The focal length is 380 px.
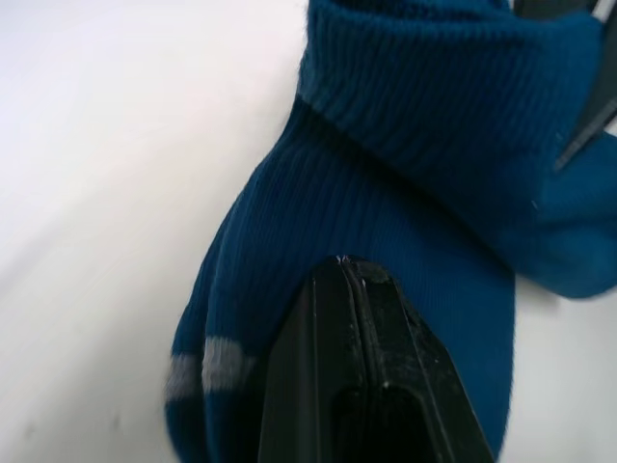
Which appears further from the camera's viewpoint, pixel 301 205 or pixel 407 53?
pixel 301 205

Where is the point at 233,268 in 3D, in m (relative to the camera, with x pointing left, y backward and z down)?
(0.016, -0.081, 0.009)

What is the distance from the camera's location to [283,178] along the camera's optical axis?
94 millimetres

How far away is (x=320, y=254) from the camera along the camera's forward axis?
90 mm

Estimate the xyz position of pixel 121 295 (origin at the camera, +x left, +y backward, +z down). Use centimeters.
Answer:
(5.2, -10.5, 1.9)

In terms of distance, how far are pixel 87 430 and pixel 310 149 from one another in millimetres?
85

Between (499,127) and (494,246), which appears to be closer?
(499,127)

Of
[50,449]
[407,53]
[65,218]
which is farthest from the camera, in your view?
[65,218]

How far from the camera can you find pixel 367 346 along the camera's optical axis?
61mm

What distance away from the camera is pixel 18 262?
0.364 feet

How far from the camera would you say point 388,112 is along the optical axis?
78 mm

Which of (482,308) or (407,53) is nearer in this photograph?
(407,53)

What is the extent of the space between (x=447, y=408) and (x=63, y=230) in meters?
0.118

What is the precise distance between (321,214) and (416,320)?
0.036 metres

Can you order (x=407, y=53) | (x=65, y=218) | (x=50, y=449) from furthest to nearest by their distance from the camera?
1. (x=65, y=218)
2. (x=50, y=449)
3. (x=407, y=53)

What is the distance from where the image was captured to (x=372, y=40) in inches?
2.57

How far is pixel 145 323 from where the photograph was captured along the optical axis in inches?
3.90

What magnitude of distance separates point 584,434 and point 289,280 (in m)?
0.086

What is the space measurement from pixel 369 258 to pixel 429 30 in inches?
2.04

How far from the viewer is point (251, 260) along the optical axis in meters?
0.083

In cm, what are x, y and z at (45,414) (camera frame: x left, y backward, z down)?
(6.3, -9.0, 4.5)

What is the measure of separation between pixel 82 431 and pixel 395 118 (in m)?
0.100

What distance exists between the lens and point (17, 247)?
114 millimetres
